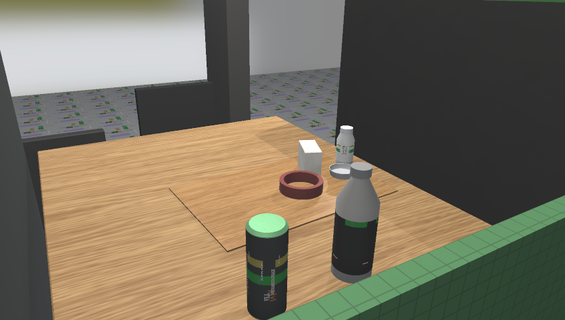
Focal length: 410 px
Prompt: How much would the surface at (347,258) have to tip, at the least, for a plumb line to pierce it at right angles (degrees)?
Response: 90

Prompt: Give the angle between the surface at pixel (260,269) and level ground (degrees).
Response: 90

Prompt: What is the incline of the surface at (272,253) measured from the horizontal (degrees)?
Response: 90

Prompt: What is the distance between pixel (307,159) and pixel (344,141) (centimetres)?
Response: 12

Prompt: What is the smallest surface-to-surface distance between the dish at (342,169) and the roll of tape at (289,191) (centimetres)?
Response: 5

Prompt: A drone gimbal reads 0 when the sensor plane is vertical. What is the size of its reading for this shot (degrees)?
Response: 22

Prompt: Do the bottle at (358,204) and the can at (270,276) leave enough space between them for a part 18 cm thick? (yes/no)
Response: no

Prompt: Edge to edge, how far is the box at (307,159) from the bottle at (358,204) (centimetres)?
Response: 29

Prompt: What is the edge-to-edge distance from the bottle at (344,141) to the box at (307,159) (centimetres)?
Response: 5

